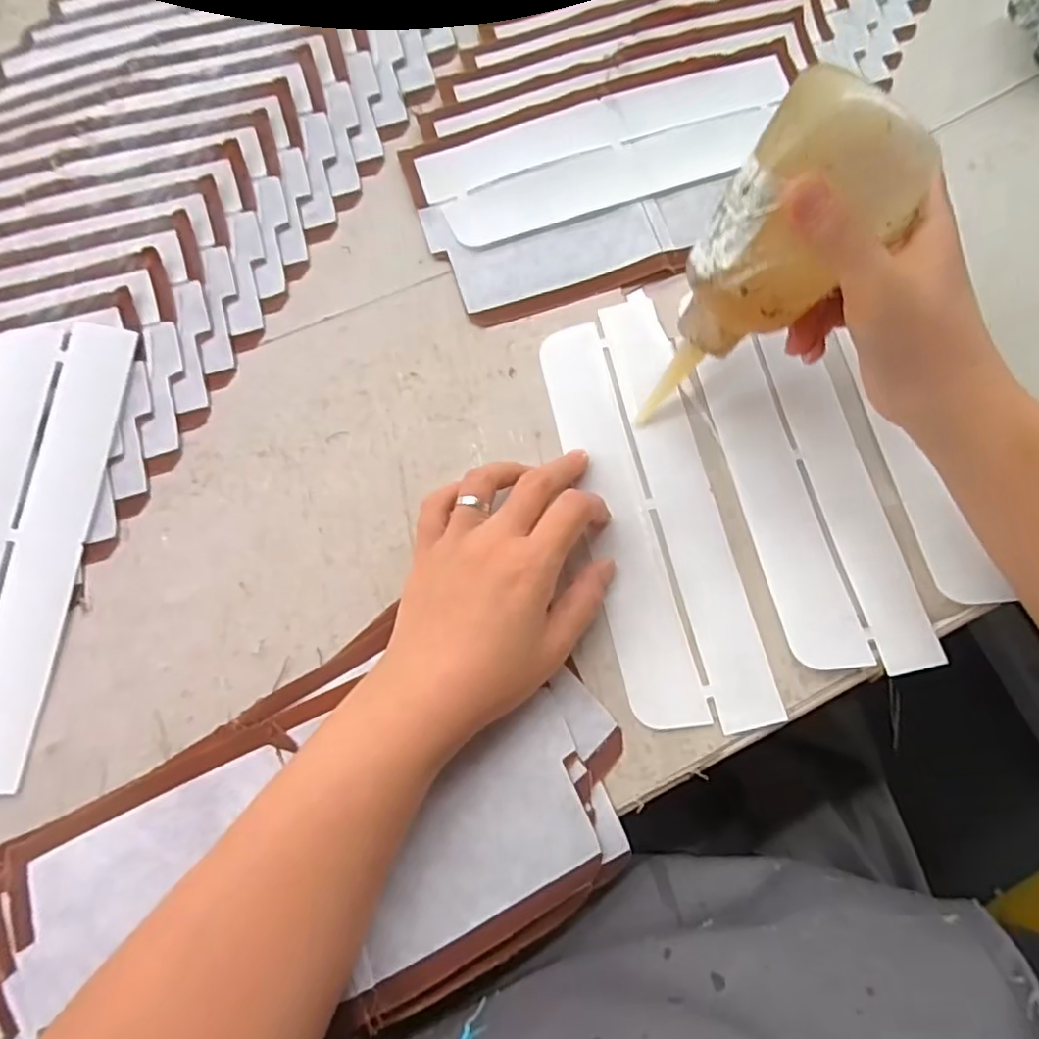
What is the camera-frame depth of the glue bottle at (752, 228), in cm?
28.1
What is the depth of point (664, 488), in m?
0.323
